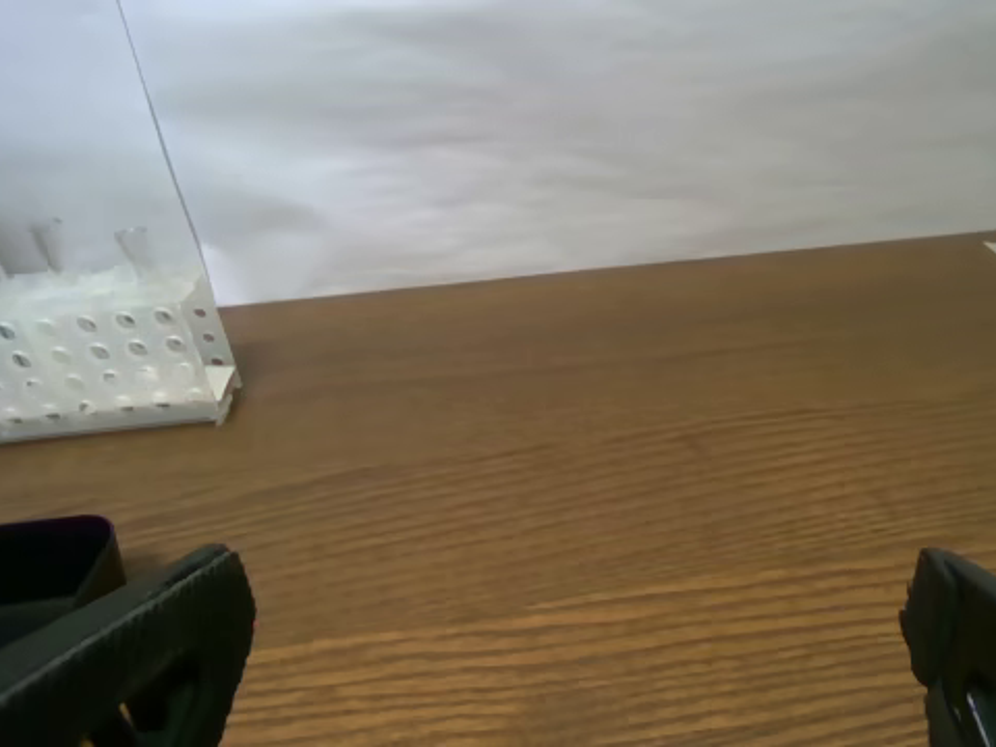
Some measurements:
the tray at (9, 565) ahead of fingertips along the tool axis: 124 mm
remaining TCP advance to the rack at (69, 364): 263 mm
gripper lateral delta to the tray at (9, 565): 270 mm to the left
